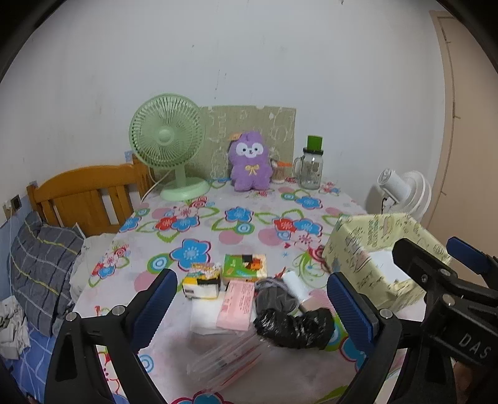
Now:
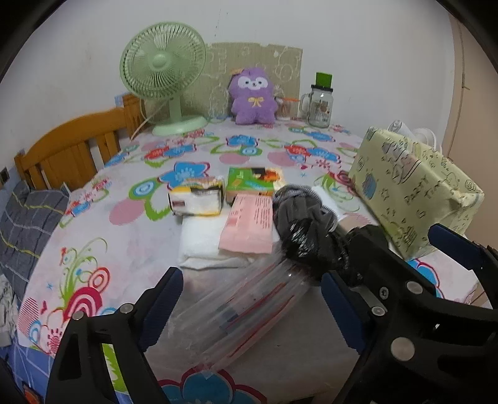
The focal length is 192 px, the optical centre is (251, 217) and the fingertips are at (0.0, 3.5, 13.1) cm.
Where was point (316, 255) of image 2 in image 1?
[274, 333]
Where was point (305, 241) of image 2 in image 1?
[267, 325]
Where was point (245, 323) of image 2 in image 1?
[230, 368]
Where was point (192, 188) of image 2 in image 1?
[198, 280]
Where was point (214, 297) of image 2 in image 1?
[213, 354]
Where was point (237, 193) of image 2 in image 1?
[230, 280]
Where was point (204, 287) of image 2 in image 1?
[208, 345]
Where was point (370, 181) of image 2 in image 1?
[336, 263]
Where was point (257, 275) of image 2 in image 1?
[239, 342]
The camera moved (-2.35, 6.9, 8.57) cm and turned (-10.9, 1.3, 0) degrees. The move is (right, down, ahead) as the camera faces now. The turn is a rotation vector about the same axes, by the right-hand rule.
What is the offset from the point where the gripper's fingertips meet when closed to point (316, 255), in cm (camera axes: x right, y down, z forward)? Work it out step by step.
Same point in image 1: (274, 333)
Lens distortion: noticeable, but triangulation still works here
Without the rotation = (274, 333) rotated by (10.9, -1.3, 0) degrees = (268, 288)
Parallax in x = 268 - 316 = -48 px
Pixels from centre = 268 - 251 = 17 px
Depth = (focal length * move right - pixels from centre * move ahead) / parallax = (192 * (-2.35) - 17 * 8.57) / (-48) = (-451.2 - 145.69) / (-48) = -596.89 / (-48) = 12.4 cm
Right of the camera ≈ 4.4 cm
Down from the camera ≈ 2.6 cm
Offset = (right, down, depth) - fingertips = (4.4, 2.6, 12.4) - (0.0, 3.5, 13.1) = (4.4, -0.9, -0.7) cm
Between the fingers? maybe
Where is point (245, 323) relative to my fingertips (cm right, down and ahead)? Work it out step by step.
Same point in image 1: (230, 368)
Lens distortion: too large to triangulate
Depth ≈ 11.7 cm
Right of the camera ≈ -0.4 cm
Down from the camera ≈ 7.3 cm
Offset = (right, down, depth) - fingertips = (-0.4, 7.3, 11.7) - (0.0, 3.5, 13.1) = (-0.4, 3.8, -1.4) cm
Between the fingers? no
